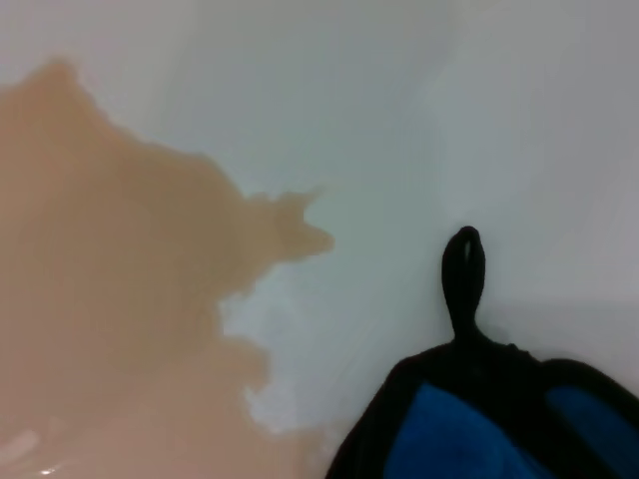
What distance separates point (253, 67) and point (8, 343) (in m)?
0.125

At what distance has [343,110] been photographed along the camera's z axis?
0.221 meters

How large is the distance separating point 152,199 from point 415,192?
0.299 ft

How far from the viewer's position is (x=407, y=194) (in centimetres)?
21.3

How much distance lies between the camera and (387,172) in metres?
0.215

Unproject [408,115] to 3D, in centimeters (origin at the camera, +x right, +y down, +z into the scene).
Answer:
(3.0, -4.6, 22.2)

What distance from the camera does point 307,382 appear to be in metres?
0.194

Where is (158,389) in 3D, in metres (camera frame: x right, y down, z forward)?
(-0.053, 0.047, 0.191)

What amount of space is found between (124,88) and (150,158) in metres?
0.029

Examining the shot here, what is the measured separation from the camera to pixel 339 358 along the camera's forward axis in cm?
19.6

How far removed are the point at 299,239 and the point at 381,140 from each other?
0.048m

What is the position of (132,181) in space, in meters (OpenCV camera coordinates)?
(-0.067, -0.021, 0.209)

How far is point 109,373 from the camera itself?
19.1 cm

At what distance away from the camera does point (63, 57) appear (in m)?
0.220

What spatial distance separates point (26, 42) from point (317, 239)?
12.8cm

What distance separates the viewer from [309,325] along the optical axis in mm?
199

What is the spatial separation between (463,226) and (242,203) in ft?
0.254

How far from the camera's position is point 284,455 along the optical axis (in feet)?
0.616
